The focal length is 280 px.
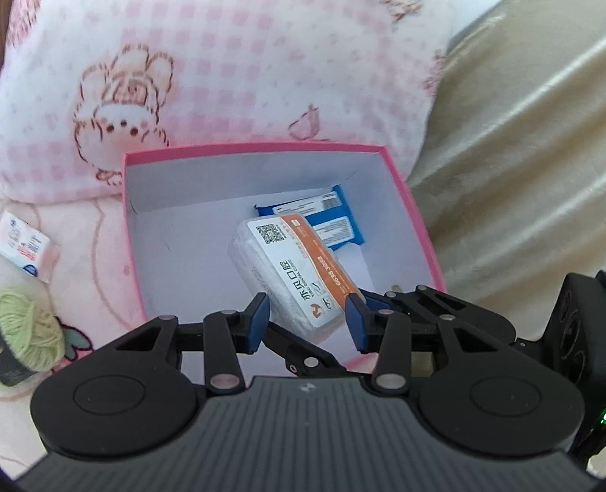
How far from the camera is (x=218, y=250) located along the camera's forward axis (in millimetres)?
297

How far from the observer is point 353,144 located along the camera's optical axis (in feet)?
0.97

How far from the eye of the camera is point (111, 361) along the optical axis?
2.20 inches

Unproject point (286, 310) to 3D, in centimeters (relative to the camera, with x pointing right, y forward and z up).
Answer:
(-1.1, 15.4, -4.3)

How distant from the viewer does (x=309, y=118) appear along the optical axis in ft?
1.02

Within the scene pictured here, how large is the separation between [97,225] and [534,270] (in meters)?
0.69

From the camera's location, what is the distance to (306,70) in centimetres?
27.7

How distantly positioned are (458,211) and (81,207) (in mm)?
697

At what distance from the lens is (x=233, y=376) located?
6.1 centimetres

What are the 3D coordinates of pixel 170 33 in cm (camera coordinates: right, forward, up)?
(-12.5, 18.9, 18.4)

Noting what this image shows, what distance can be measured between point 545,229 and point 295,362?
537 millimetres

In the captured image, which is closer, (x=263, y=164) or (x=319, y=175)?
(x=263, y=164)

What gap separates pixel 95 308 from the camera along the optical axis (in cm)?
20.9

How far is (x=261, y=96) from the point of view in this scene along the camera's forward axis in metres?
0.27

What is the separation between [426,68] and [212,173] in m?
0.34

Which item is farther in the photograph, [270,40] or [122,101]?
[270,40]

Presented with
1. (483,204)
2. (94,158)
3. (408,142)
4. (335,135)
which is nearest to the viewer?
(94,158)

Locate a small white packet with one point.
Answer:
[27,246]
